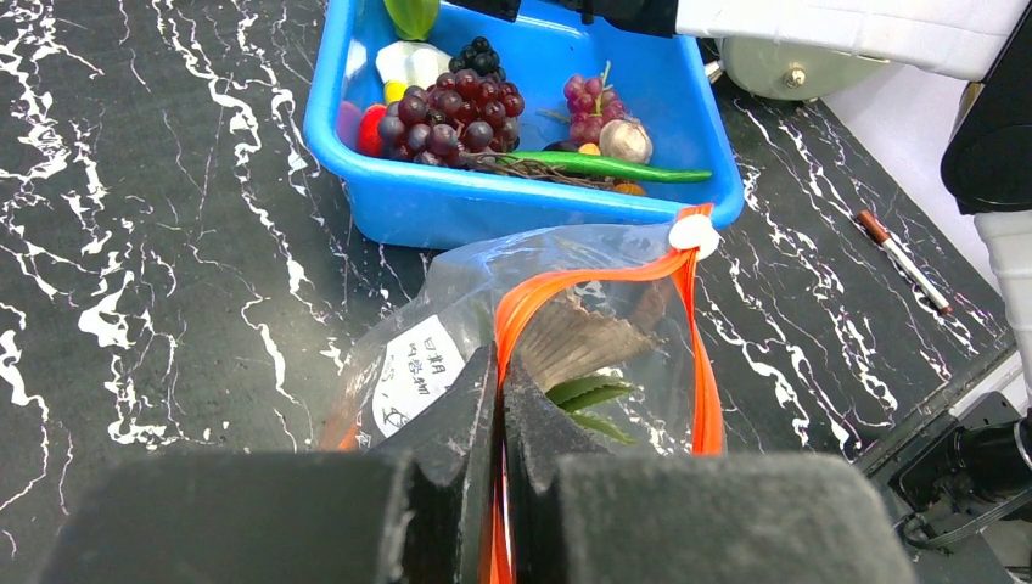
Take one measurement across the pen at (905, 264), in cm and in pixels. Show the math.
Physical size ≈ 14.5 cm
Opposite edges: (860, 212), (948, 313)
Size in pixels = √((948 − 860)² + (313 − 212)²) = 134 px
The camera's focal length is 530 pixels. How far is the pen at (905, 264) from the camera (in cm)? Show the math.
Distance = focal length × physical size / size in pixels = 530 × 14.5 / 134 = 57.4 cm
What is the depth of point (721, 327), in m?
0.487
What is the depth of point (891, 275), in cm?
58.8
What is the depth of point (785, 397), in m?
0.471
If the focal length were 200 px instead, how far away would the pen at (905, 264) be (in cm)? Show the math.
Distance = focal length × physical size / size in pixels = 200 × 14.5 / 134 = 21.6 cm
